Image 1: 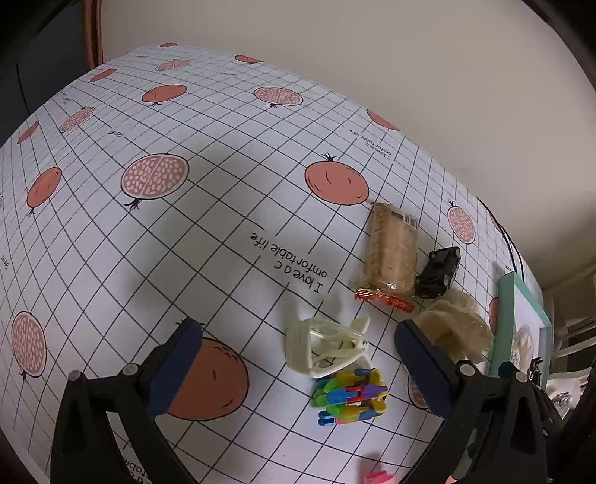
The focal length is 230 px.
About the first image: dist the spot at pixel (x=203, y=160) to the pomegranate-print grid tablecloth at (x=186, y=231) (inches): 3.1
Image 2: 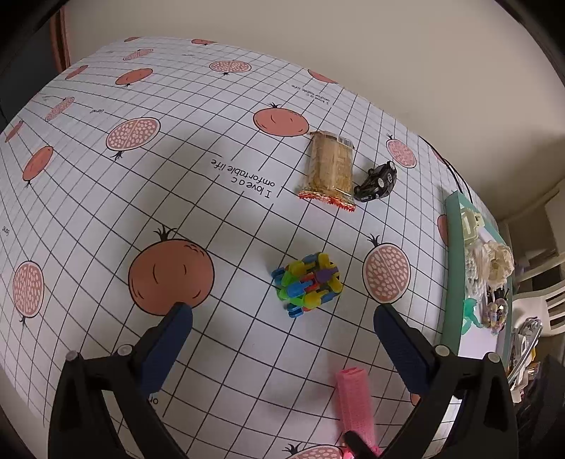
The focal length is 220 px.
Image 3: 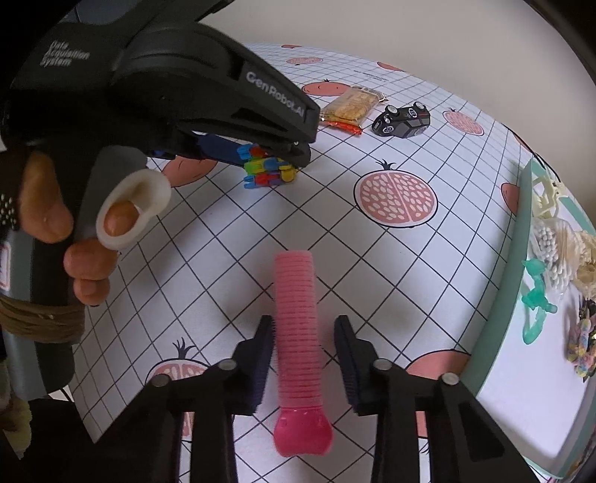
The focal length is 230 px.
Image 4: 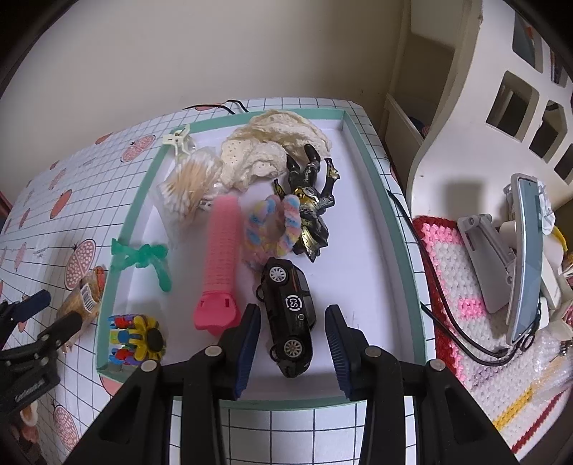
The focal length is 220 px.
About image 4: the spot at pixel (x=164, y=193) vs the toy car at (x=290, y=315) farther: spot at pixel (x=164, y=193)
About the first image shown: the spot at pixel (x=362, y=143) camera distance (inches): 10.6
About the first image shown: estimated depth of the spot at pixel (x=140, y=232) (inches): 6.0
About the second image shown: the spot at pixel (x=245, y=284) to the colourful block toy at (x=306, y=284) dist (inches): 1.9
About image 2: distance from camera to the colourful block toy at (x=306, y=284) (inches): 5.5
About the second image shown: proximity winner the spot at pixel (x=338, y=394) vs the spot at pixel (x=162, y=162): spot at pixel (x=338, y=394)
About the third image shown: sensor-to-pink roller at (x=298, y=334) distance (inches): 4.3
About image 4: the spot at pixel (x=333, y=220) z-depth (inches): 7.3
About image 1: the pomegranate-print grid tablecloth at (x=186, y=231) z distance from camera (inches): 6.4
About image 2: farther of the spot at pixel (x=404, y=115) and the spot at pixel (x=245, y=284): spot at pixel (x=404, y=115)
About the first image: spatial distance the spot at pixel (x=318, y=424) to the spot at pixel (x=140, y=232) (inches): 7.8
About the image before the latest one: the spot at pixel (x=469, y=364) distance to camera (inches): 4.1
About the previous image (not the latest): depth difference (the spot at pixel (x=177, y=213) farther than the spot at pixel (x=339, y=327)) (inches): 2.6
